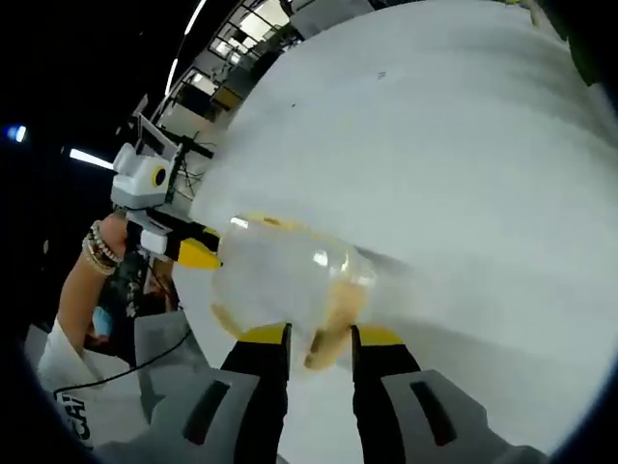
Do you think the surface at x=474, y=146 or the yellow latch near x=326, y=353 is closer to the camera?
The yellow latch near x=326, y=353, by the look of it.

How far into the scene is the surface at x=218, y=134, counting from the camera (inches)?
About 146.0 in.

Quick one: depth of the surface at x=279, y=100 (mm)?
It's 461 mm away.

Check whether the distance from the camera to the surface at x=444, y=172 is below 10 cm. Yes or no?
no

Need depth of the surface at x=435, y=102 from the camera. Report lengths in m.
It's 0.177 m away.

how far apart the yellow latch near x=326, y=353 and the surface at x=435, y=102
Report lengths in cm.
I get 27.8 cm.

